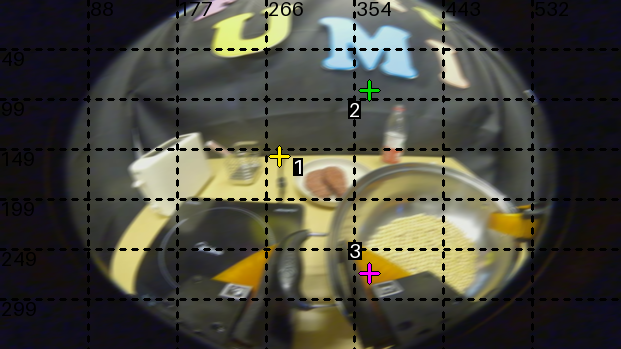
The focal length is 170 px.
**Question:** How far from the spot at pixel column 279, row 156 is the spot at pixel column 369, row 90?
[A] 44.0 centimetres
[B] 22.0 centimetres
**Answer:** [A] 44.0 centimetres

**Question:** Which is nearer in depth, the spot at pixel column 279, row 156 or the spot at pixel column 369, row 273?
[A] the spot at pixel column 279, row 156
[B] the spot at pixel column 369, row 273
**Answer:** [B] the spot at pixel column 369, row 273

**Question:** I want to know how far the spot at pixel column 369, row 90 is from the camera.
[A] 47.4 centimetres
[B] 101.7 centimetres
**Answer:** [A] 47.4 centimetres

